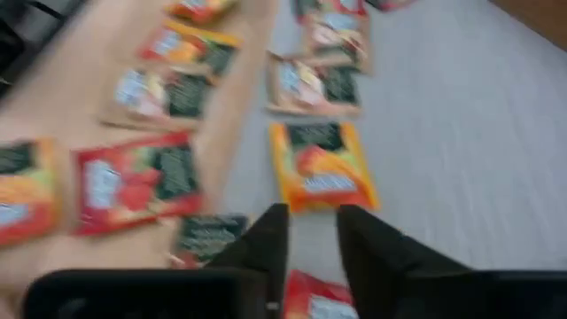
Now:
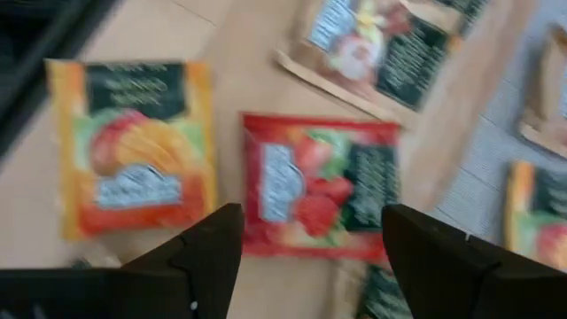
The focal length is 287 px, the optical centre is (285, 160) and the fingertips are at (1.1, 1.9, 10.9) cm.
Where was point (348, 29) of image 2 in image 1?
[139, 89]
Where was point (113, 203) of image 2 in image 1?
out of view
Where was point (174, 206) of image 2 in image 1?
[24, 222]
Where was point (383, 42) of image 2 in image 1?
[165, 90]
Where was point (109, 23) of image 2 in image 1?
out of view
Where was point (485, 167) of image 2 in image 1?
[256, 134]
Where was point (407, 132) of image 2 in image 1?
[197, 132]
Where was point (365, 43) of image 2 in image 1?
[153, 94]
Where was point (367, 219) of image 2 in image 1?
[176, 189]
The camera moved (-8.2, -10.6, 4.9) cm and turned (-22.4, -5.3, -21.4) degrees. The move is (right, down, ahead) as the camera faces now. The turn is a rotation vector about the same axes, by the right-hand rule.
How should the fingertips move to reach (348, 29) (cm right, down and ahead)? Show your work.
In image 1: (139, 89)
Lens distortion: small
With the camera's turn undone = (139, 89) rotated by (22.4, 5.3, 21.4) degrees = (206, -100)
Parallax in x = 206 - 348 = -142 px
Pixels from centre = 206 - 285 = -79 px
Depth = (focal length * move right - pixels from centre * move ahead) / parallax = (287 * (-8.2) - (-79) * 4.9) / (-142) = (-2353.4 - (-387.1)) / (-142) = -1966.3 / (-142) = 13.8 cm
Right of the camera = (x - centre x) * depth / focal length = (348 - 285) * 13.8 / 287 = 3.0 cm
Down from the camera = (y - centre y) * depth / focal length = (29 - 160) * 13.8 / 287 = -6.3 cm
From the fingertips = (right, down, depth) - fingertips = (3.0, -6.3, 13.8) - (1.1, 1.9, 10.9) = (1.9, -8.2, 2.9) cm
If I closed now, would that point be between the fingertips? no
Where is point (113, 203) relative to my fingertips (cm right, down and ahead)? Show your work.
In image 1: out of view, so can't triangulate
Depth by eye ~ 11.9 cm
Right of the camera = (x - centre x) * depth / focal length = (113 - 285) * 11.9 / 287 = -7.1 cm
Down from the camera = (y - centre y) * depth / focal length = (203 - 160) * 11.9 / 287 = 1.8 cm
From the fingertips = (right, down, depth) - fingertips = (-7.1, 1.8, 11.9) - (1.1, 1.9, 10.9) = (-8.2, -0.1, 1.0) cm
If I closed now, would that point be between the fingertips? no
